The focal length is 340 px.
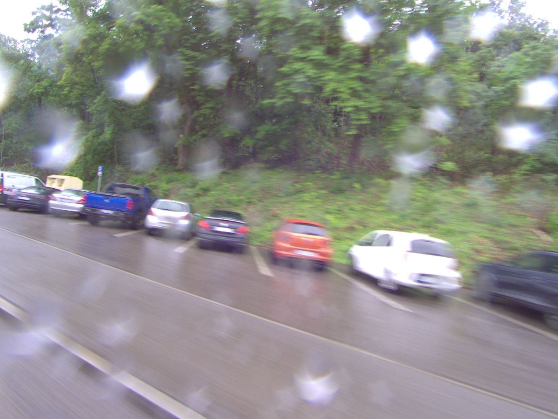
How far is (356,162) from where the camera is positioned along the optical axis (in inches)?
922

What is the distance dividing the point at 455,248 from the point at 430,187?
27.1 ft

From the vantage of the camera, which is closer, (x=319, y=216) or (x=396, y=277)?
(x=396, y=277)

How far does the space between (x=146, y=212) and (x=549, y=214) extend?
61.9 ft

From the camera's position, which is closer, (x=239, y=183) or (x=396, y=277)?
(x=396, y=277)

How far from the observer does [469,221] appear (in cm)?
1541

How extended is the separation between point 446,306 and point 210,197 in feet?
49.2

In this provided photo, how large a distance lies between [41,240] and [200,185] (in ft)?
47.6

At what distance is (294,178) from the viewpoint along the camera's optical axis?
76.2 feet

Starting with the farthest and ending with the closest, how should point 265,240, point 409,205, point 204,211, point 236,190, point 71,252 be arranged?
point 236,190 → point 204,211 → point 409,205 → point 265,240 → point 71,252

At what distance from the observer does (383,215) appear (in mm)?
16886

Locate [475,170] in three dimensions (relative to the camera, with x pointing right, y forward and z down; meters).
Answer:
(19.84, 33.75, -3.82)

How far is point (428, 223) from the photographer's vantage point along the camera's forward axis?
15311mm

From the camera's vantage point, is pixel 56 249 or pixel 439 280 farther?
pixel 56 249

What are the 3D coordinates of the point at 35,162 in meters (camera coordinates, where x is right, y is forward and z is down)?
(-25.03, 37.02, -4.64)

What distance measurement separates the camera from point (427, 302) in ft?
25.6

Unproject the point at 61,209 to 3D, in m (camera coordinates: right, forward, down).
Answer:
(-10.15, 16.71, 0.01)

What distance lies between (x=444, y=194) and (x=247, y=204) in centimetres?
1080

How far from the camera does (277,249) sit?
10.2m

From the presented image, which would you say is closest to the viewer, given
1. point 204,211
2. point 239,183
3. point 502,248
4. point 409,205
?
point 502,248

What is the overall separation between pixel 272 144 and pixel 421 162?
24.4m

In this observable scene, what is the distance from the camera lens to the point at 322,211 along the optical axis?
57.7 feet

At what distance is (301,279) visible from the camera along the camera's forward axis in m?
8.52
